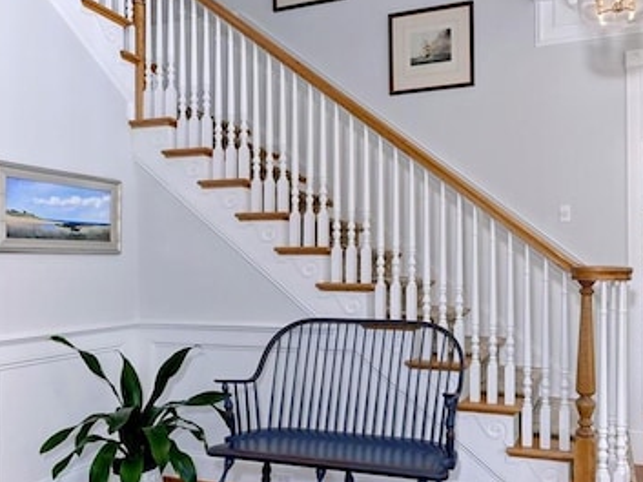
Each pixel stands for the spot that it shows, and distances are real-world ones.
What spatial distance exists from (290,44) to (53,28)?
168 cm

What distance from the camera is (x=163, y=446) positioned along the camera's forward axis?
2675 millimetres

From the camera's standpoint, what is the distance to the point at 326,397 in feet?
9.52

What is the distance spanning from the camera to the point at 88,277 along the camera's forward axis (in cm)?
334

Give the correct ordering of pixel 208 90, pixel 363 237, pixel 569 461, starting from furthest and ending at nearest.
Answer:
1. pixel 208 90
2. pixel 363 237
3. pixel 569 461

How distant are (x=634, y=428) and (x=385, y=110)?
2.67 meters

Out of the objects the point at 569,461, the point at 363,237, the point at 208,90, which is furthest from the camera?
the point at 208,90

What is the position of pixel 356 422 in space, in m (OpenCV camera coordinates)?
(0.17, 0.87, 2.65)

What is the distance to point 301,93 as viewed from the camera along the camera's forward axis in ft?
13.5

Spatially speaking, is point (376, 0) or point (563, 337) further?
point (376, 0)

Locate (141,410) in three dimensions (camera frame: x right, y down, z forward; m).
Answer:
(-0.87, 0.84, 2.92)

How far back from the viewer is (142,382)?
11.7ft

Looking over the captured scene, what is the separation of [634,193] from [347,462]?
7.59 feet

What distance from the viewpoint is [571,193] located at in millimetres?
3321

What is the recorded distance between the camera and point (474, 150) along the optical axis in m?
3.66

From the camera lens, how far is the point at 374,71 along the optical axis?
4079mm

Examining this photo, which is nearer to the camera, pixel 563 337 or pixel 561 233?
pixel 563 337

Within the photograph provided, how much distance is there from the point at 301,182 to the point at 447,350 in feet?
5.52

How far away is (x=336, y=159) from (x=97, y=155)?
1.37 metres

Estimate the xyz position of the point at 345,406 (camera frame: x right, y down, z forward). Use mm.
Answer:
(126, 827, 2767)

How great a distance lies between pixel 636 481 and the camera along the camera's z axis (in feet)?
9.47

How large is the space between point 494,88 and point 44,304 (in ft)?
9.47

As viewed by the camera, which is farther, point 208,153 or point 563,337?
point 208,153
